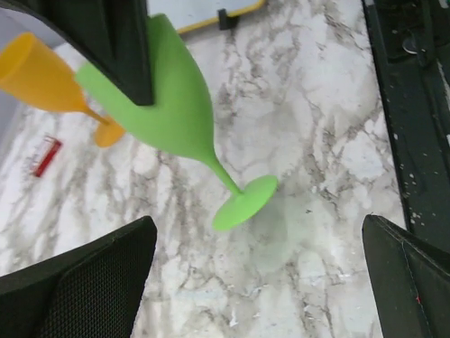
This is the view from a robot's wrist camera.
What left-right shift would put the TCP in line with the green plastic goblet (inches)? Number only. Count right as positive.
-2.7
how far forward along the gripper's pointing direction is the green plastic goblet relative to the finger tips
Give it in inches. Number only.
4.9
